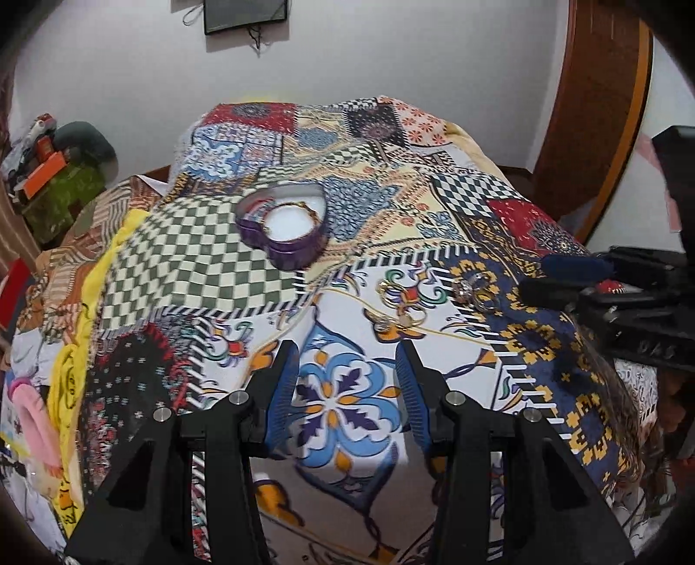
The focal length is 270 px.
Input: Say which is nearer to the lens: the surface at (465,237) or the surface at (468,294).
Output: The surface at (468,294).
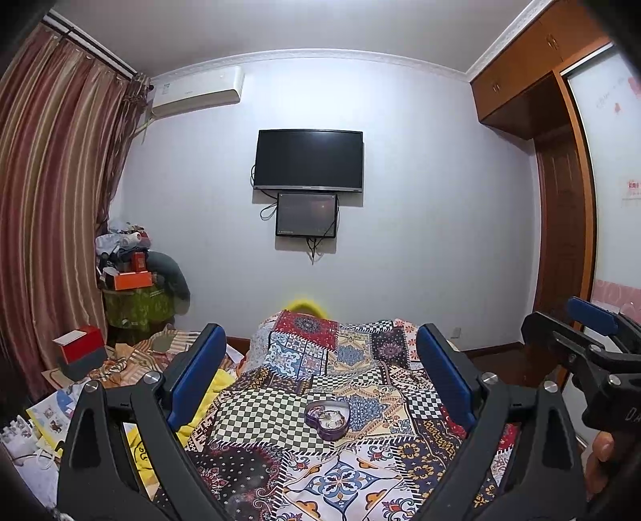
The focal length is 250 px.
Input: Say which is nearer to the lens: the surface at (381,368) or the surface at (332,145).
Output: The surface at (381,368).
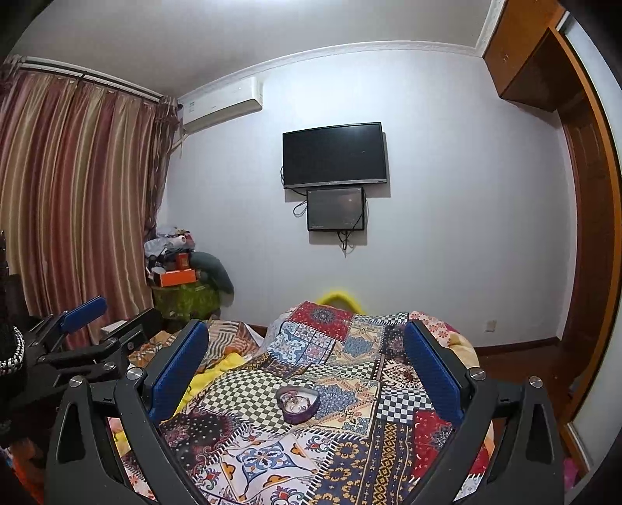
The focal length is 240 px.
Input: Say which is nearer to the lens: the surface at (359,162) or the surface at (208,418).
Output: The surface at (208,418).
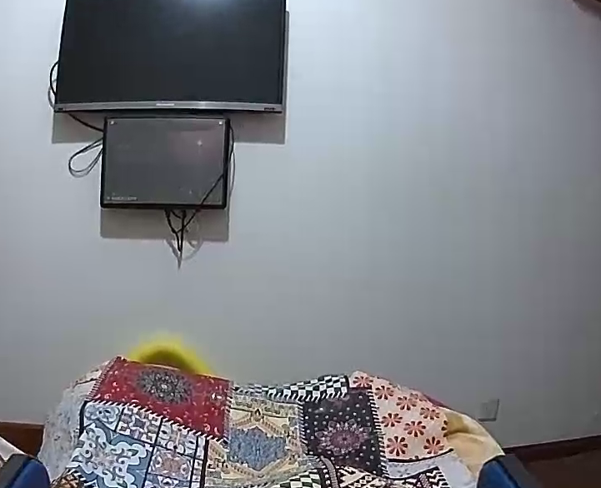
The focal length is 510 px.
Input: Say which is nearer to the lens: the surface at (413,407) or the surface at (218,224).
Output: The surface at (413,407).
